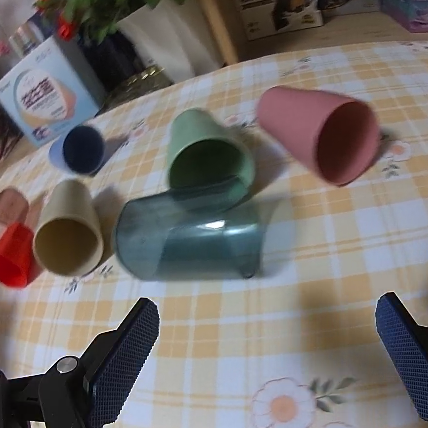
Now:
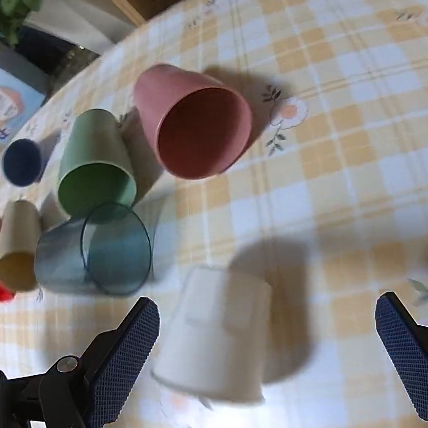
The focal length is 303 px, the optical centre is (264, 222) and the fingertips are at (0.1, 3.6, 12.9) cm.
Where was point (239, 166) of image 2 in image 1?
[359, 183]
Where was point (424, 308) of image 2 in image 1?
out of view
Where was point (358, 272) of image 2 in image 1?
out of view
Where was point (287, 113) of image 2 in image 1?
[396, 150]
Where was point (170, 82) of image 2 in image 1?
[313, 96]
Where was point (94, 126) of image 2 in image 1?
[211, 121]
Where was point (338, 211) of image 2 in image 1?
out of view
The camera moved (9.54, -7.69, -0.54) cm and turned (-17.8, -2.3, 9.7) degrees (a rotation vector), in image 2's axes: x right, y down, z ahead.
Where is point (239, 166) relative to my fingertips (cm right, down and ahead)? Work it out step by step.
Same point in image 1: (359, 183)
Lens distortion: small
Without the rotation = (359, 183) rotated by (17.8, 2.3, -9.7) degrees = (366, 60)
Parallax in x = 366 - 239 = 127 px
Pixels from centre = 366 - 264 = 102 px
Depth = (focal length * move right - pixels from centre * move ahead) / parallax = (303 * 9.54 - 102 * (-0.54)) / 127 = (2890.62 - (-55.08)) / 127 = 2945.7 / 127 = 23.2 cm
Right of the camera = (x - centre x) * depth / focal length = (239 - 264) * 23.2 / 303 = -1.9 cm
Down from the camera = (y - centre y) * depth / focal length = (166 - 222) * 23.2 / 303 = -4.3 cm
From the fingertips = (right, down, depth) - fingertips = (-1.9, -4.3, 23.2) - (0.1, 3.6, 12.9) = (-2.0, -7.9, 10.3) cm
Between the fingers? no
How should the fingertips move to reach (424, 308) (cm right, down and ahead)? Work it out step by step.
Same point in image 1: out of view, so can't triangulate
Estimated depth ~ 15.0 cm
Right of the camera ~ 9.1 cm
Down from the camera ~ 4.9 cm
From the fingertips = (right, down, depth) - fingertips = (9.1, 4.9, 15.0) - (0.1, 3.6, 12.9) = (9.0, 1.3, 2.1) cm
Between the fingers? no
